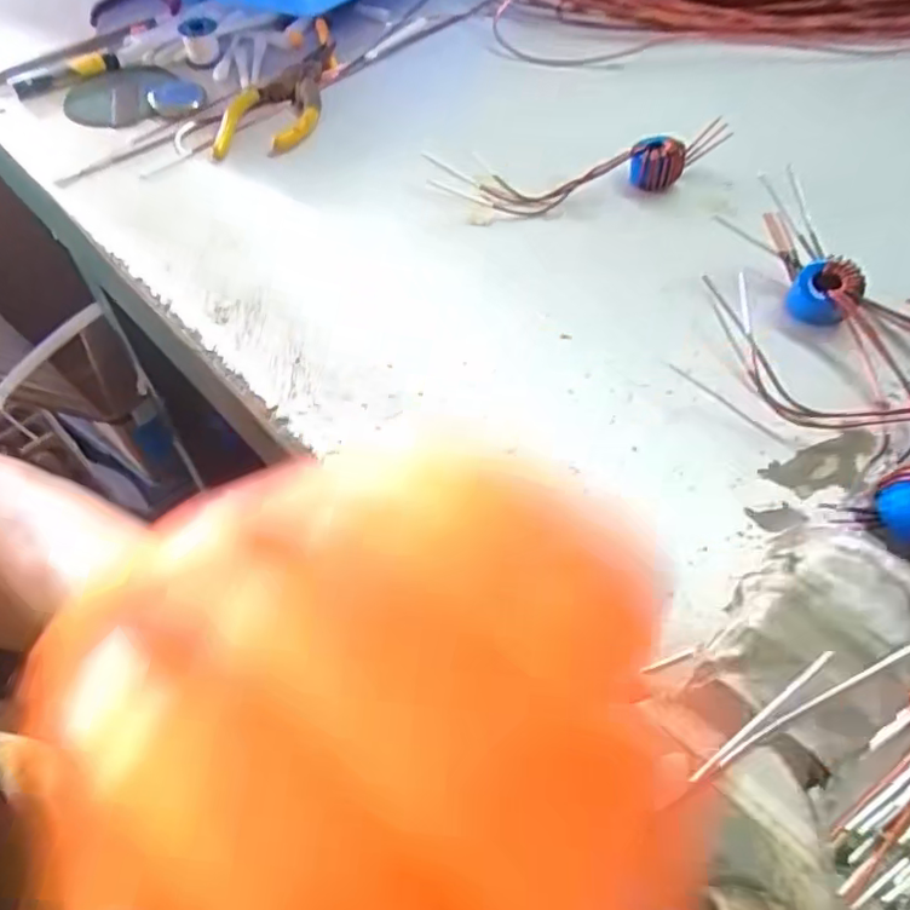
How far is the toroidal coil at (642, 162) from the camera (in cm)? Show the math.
Opposite edges: (431, 183), (719, 146)
True span ~ 17.0 cm
Span in pixels = sqrt((719 - 431)**2 + (183 - 146)**2) = 290 px
Focal length ~ 680 px
Depth = focal length * true span / span in pixels = 680 * 17.0 / 290 = 39.9 cm
